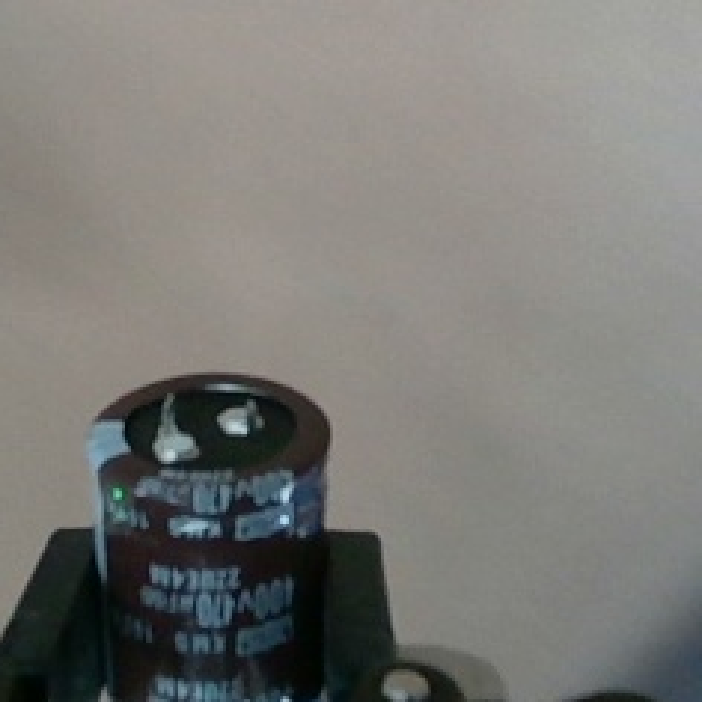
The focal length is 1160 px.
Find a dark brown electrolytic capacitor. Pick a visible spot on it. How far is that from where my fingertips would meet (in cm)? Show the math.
Where the fingertips would meet: pixel (211, 639), depth ≈ 16.4 cm
Dark brown electrolytic capacitor: pixel (209, 581), depth ≈ 13.4 cm
Forward = object depth - fingertip depth = 13.4 - 16.4 = -3.0 cm
Right of the fingertips ≈ 0.2 cm
Down from the fingertips ≈ -1.8 cm
Total distance = √(forward² + right² + down²) = √((-3.0)² + 0.2² + (-1.8)²) = 3.5 cm
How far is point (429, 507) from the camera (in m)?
0.28
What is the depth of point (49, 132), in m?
0.26
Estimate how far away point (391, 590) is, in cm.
29.1
